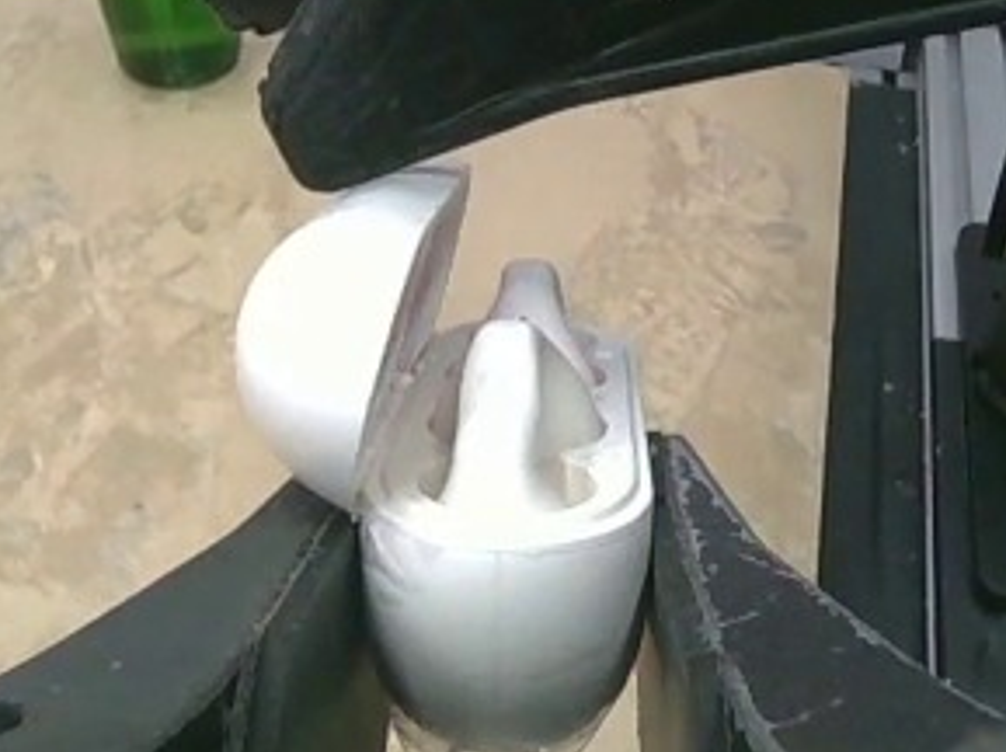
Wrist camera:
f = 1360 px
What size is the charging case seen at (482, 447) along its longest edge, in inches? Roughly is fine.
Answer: Probably 2in.
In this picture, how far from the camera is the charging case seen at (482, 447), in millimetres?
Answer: Somewhere near 110mm.
